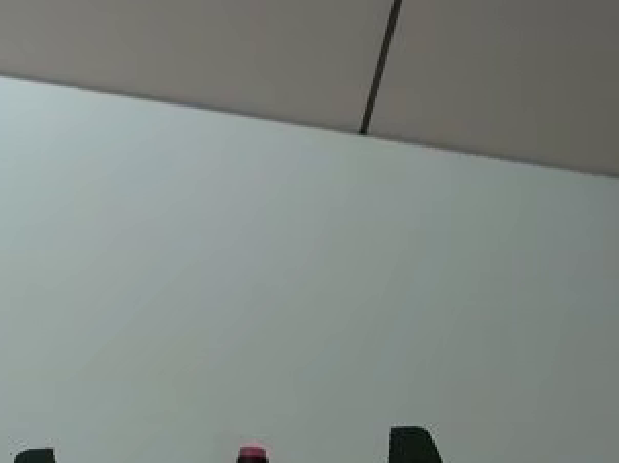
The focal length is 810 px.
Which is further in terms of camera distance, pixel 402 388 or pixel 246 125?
pixel 246 125

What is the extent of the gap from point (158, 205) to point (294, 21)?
13.1cm

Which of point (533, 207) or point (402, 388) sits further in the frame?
point (533, 207)

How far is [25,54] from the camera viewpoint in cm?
48.9

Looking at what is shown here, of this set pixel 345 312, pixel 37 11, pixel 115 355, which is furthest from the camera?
pixel 37 11

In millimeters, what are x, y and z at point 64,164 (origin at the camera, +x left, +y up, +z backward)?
(142, 39, -454)

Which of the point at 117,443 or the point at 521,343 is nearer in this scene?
the point at 117,443

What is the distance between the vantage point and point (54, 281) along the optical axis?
1.298ft

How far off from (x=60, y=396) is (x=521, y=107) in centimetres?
31.3

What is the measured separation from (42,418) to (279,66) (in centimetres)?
25.1

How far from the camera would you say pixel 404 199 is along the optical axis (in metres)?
0.48

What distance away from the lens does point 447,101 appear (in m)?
0.50

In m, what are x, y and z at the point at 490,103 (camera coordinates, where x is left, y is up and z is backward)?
(-0.106, 0.076, -0.496)

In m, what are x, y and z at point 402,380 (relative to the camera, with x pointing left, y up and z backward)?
(-0.043, -0.071, -0.393)

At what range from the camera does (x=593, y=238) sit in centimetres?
48.3

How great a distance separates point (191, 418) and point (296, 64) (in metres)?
0.23

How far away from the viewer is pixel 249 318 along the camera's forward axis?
0.40m

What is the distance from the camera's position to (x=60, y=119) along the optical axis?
1.573 feet

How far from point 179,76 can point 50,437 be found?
0.806 ft

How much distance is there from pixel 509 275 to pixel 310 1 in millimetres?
186

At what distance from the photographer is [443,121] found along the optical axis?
507 mm

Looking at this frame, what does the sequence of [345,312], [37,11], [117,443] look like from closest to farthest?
1. [117,443]
2. [345,312]
3. [37,11]

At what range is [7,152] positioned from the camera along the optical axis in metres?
0.45
